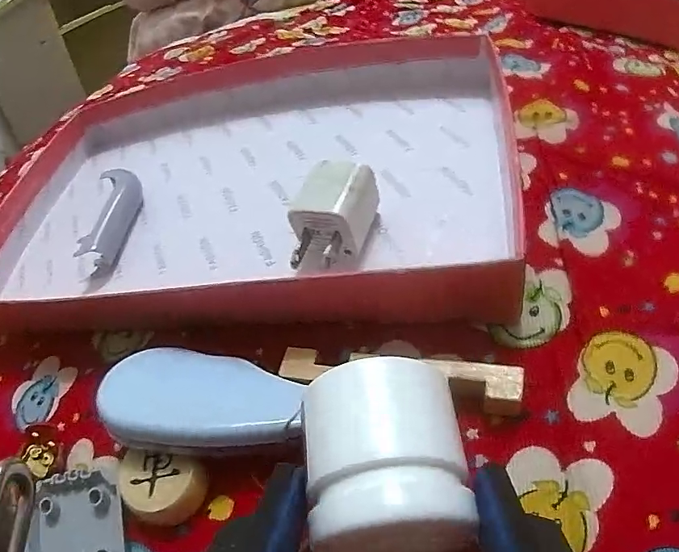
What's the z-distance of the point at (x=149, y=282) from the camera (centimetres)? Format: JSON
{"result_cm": 21.5}
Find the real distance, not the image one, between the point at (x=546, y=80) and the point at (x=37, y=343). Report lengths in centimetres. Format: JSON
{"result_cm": 31.2}
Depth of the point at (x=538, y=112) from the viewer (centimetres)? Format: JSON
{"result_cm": 23.6}
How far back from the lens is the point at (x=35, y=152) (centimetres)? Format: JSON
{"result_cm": 38.3}
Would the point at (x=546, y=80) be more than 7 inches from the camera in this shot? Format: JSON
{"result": true}
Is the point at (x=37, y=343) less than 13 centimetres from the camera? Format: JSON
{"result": false}
